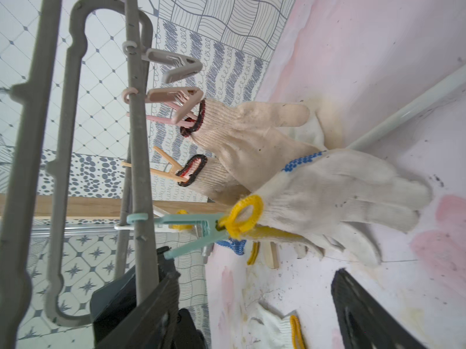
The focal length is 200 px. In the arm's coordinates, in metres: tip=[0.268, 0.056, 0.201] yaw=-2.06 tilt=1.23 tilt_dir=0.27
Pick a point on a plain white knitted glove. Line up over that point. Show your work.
Plain white knitted glove: pixel (335, 187)
Where the gripper would land: (440, 260)
Offset right in the image ≈ -0.033 m
Offset up in the image ≈ 0.062 m
Image right, in the arm's axes = (cos(yaw), sin(yaw)) = (cos(-2.06), sin(-2.06)) = (-0.470, -0.883)
Image up, in the arm's axes = (-sin(yaw), cos(yaw)) = (0.883, -0.470)
Move = offset right · image right + offset up · image up = -0.033 · (-0.470, -0.883) + 0.062 · (0.883, -0.470) = (0.070, 0.000) m
Goal = tip + move = (0.268, 0.056) + (0.070, 0.000) = (0.338, 0.056) m
Distance to move = √(0.070² + 0.000²) = 0.070 m
Lined up before moving (within 0.02 m)? 0.070 ≥ 0.02, so no
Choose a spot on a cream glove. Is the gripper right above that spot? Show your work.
Cream glove: pixel (238, 132)
Where the gripper would land: (440, 260)
Offset right in the image ≈ -0.089 m
Offset up in the image ≈ 0.120 m
Image right, in the arm's axes = (cos(yaw), sin(yaw)) = (cos(-2.06), sin(-2.06)) = (-0.470, -0.883)
Image up, in the arm's axes = (-sin(yaw), cos(yaw)) = (0.883, -0.470)
Move = offset right · image right + offset up · image up = -0.089 · (-0.470, -0.883) + 0.120 · (0.883, -0.470) = (0.148, 0.022) m
Goal = tip + move = (0.268, 0.056) + (0.148, 0.022) = (0.416, 0.078) m
Distance to move = √(0.148² + 0.022²) = 0.150 m
Lined up (within 0.02 m)? 0.150 ≥ 0.02, so no
